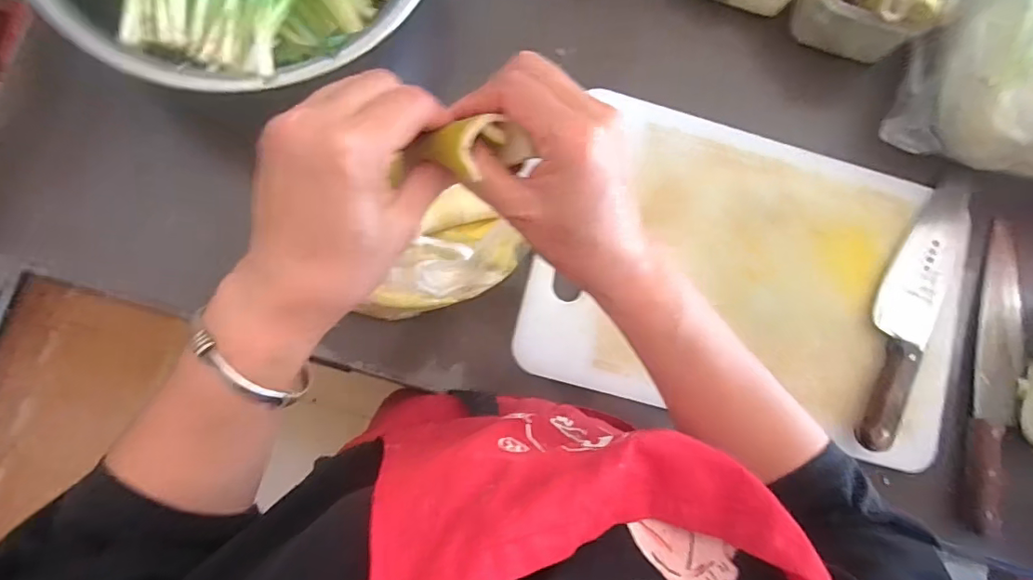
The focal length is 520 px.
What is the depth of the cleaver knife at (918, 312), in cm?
50.4
